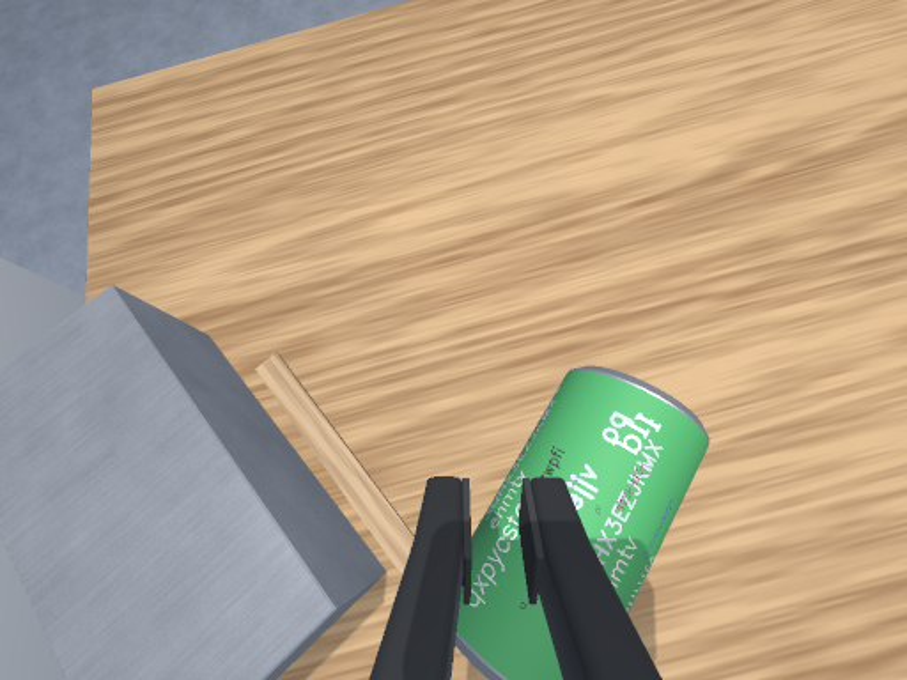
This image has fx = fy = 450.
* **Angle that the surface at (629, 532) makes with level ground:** 26 deg
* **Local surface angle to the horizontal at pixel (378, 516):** 0 deg
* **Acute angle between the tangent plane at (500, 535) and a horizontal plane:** 48 deg
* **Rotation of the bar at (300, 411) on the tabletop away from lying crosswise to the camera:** 50 deg
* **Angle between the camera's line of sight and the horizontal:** 71 deg
